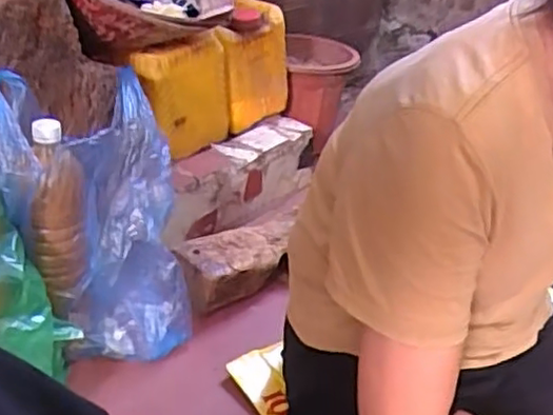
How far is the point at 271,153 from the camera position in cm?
127.2

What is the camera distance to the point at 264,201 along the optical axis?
4.322 ft

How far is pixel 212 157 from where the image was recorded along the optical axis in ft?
3.91

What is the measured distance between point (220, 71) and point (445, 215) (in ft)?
2.34

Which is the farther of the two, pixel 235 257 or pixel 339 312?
pixel 235 257

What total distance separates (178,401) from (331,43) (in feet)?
2.98

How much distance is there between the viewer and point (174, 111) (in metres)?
1.13

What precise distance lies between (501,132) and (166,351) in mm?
564

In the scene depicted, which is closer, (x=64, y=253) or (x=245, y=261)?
(x=64, y=253)

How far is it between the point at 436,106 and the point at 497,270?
0.21 m

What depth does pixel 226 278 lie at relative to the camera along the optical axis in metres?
0.99

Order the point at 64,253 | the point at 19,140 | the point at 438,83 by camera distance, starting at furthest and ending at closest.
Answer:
the point at 64,253 > the point at 19,140 > the point at 438,83

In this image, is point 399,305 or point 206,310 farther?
point 206,310

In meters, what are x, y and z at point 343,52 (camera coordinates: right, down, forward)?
(0.144, -0.332, 1.482)

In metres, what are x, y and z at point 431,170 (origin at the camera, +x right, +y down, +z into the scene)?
(0.125, -0.030, 0.560)

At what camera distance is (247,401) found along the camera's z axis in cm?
88.6

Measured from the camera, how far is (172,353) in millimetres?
928

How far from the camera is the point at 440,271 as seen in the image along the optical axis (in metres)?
0.58

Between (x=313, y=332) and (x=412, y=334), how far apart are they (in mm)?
211

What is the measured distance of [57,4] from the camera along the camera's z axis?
85.3 cm

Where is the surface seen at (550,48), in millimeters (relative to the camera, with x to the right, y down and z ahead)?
(227, -132, 580)

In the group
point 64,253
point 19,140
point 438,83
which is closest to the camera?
point 438,83

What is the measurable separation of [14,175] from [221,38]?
55.1cm
